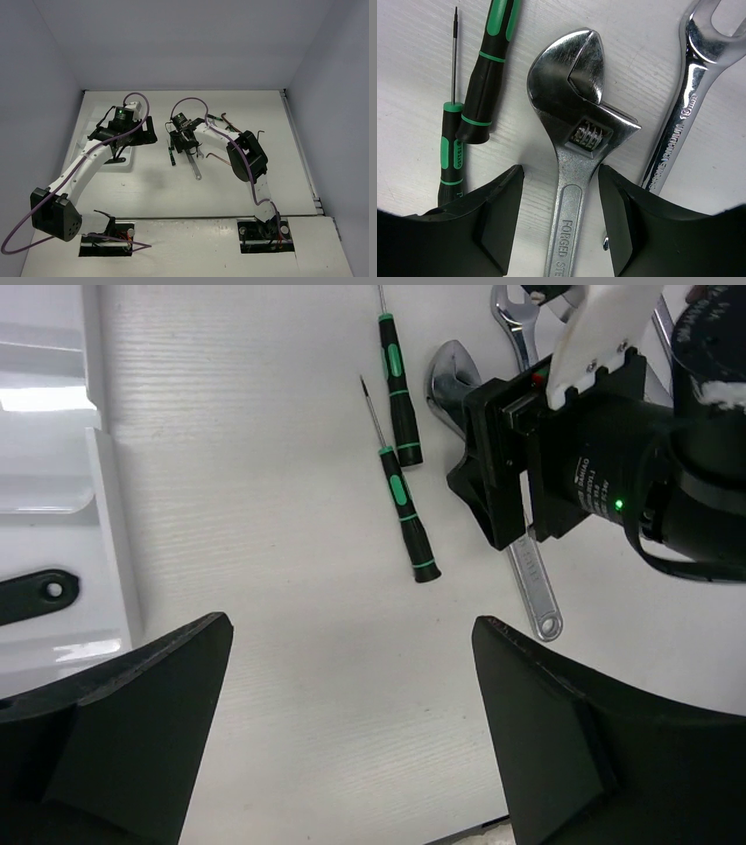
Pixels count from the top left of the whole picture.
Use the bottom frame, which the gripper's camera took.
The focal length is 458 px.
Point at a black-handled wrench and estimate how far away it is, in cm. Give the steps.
Position in the image: (35, 599)
Opposite edges: (31, 572), (43, 615)
Apparent size = √((43 - 31)² + (615 - 572)²) = 45 px
Actual size ≈ 2.4 cm
Distance = focal length × actual size / apparent size = 458 × 2.4 / 45 = 24.4 cm
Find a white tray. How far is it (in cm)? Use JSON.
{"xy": [98, 483], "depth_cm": 22.5}
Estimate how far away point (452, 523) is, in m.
0.337
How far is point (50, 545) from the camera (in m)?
0.256
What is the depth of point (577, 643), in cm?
39.3
